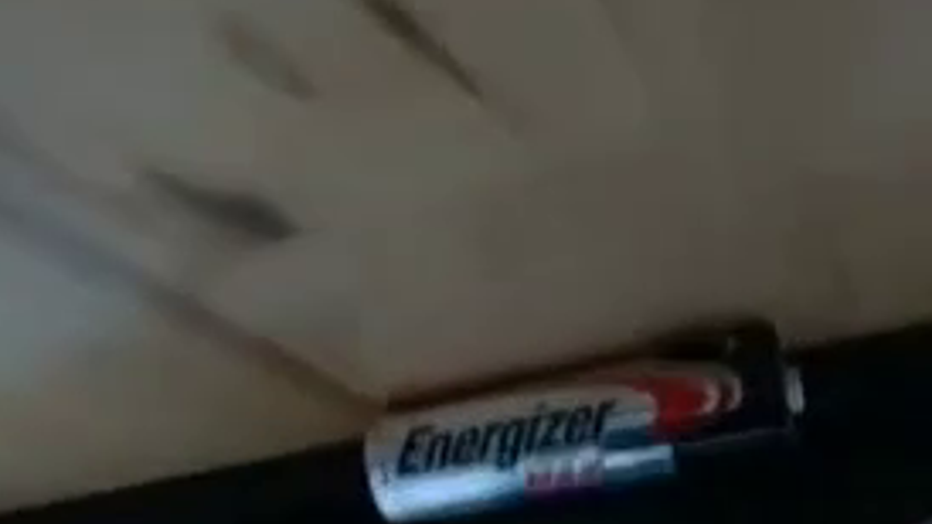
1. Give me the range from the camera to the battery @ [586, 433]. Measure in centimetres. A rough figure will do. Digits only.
12
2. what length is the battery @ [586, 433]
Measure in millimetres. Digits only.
50
